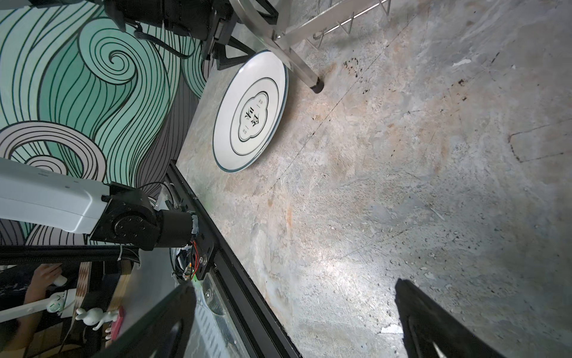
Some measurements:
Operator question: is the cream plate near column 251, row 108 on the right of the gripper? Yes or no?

no

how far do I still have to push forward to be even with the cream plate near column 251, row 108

approx. 31.6 centimeters

